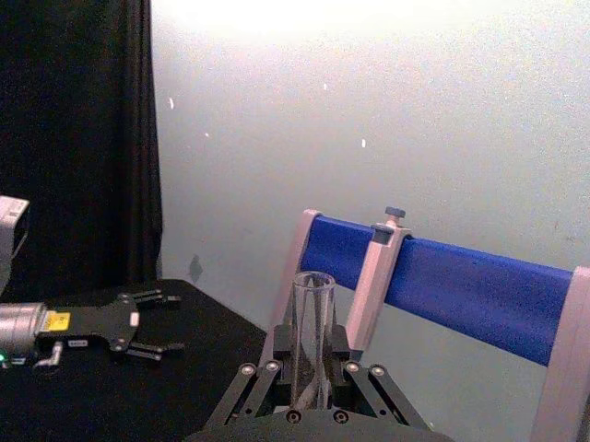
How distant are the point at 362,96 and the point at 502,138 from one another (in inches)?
7.65

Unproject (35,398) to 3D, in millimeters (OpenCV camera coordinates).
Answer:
(-338, 233, 473)

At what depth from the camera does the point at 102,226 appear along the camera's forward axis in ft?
3.188

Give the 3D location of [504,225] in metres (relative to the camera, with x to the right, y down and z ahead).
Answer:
(0.223, 0.004, 0.380)

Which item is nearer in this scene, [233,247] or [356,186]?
[356,186]

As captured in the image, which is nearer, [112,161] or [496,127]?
[496,127]

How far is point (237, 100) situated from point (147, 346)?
49.5 cm

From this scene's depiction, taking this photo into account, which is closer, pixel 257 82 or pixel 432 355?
pixel 432 355

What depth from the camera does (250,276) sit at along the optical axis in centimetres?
73.8

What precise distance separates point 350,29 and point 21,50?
74.8 centimetres

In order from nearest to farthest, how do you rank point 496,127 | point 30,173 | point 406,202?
point 496,127, point 406,202, point 30,173

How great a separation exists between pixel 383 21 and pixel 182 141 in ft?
1.927

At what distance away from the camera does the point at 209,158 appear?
815mm

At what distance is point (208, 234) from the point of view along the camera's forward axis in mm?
850

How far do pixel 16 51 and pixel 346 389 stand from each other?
3.296 feet

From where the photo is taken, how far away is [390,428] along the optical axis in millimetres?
96

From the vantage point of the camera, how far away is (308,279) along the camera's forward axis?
0.142 metres

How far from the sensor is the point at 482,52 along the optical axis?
0.380 m

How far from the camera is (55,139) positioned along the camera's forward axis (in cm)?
86.4

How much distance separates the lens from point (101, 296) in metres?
0.787

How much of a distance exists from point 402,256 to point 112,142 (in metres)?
0.880

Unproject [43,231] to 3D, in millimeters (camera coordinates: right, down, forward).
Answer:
(-605, 25, 874)

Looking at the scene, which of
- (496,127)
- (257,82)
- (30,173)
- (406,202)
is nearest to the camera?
(496,127)
